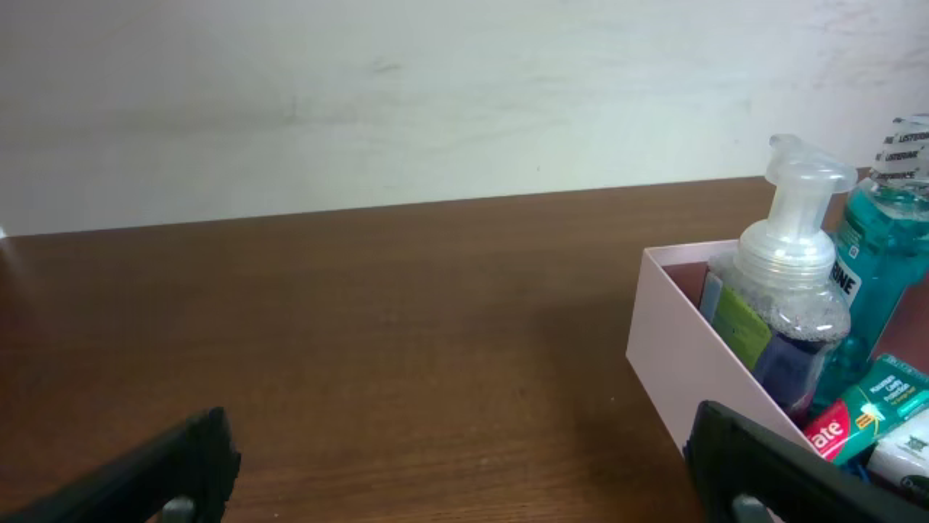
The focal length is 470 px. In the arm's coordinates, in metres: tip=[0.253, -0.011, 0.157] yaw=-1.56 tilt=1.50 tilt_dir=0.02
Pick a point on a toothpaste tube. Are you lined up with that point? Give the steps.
Toothpaste tube: pixel (889, 397)
Spot straight below the gripper: below the picture
Offset right in the picture ~ 0.229 m
Offset up in the picture ~ 0.124 m
Picture right, in the arm's axes = (cos(yaw), sin(yaw)) = (cos(-1.56), sin(-1.56)) = (0.011, -1.000)
Picture up, in the arm's axes = (-sin(yaw), cos(yaw)) = (1.000, 0.011)
Move = offset right * picture right + offset up * picture up = 0.229 * (0.011, -1.000) + 0.124 * (1.000, 0.011) = (0.127, -0.228) m
Target = tip + move = (0.253, -0.011) + (0.127, -0.228) = (0.380, -0.239) m
Length of the move = sqrt(0.127**2 + (-0.228)**2) = 0.261 m
Lined up (within 0.02 m)? 0.261 >= 0.02, so no
